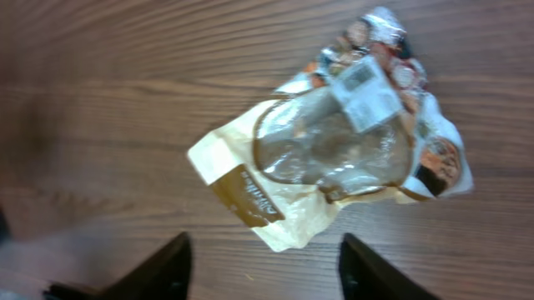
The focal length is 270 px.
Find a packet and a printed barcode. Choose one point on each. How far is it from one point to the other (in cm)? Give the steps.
Packet: at (355, 113), depth ≈ 21.7 cm
Printed barcode: at (362, 74), depth ≈ 21.1 cm
Gap in the image plane ≈ 3.0 cm
Depth gap = 21.7 − 21.1 = 0.6 cm
Total distance = √(gap in the image plane² + depth gap²) = √(3.0² + 0.6²) = 3.1 cm
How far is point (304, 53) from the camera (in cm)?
23.9
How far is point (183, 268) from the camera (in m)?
0.09
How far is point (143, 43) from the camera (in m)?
0.28
